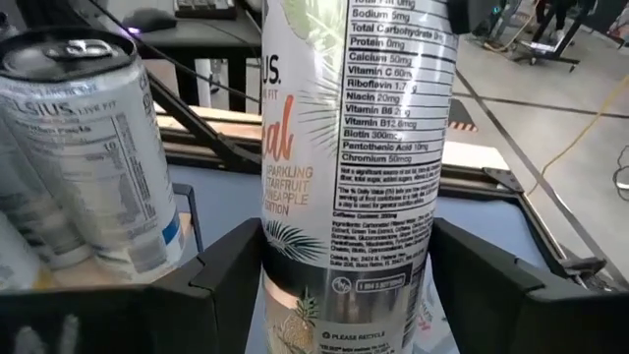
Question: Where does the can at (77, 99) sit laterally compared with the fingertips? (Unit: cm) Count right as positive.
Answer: -10.9

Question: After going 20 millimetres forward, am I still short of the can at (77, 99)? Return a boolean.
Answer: True

